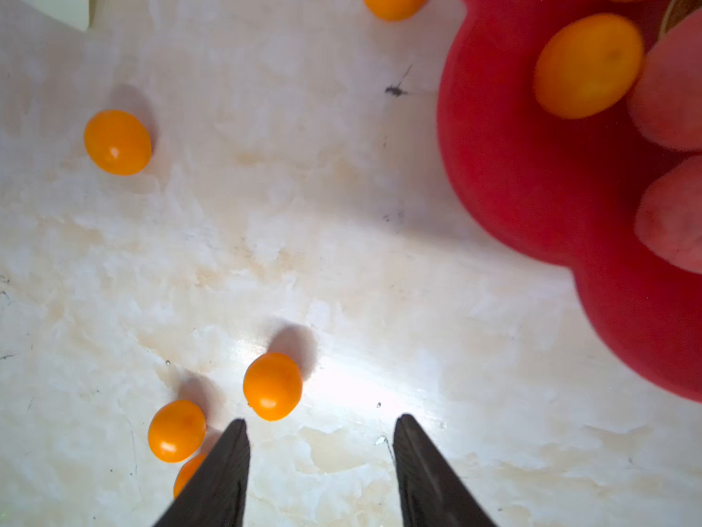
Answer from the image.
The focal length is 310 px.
Query: Which of the spot at pixel column 496, row 483 and the spot at pixel column 202, row 505 is the camera farther from?
Result: the spot at pixel column 496, row 483
Query: which of the spot at pixel column 391, row 41 and the spot at pixel column 25, row 437 does the camera see from farther away
Result: the spot at pixel column 25, row 437
Query: What's the z-distance of the spot at pixel column 475, row 324 from the camera?
Result: 0.171 m
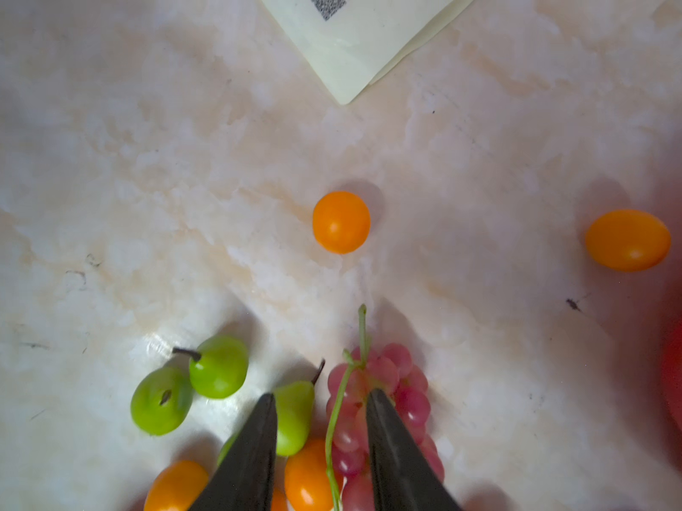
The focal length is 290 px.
Query: What's the z-distance of the spot at pixel column 581, row 381 from the camera?
Result: 0.190 m
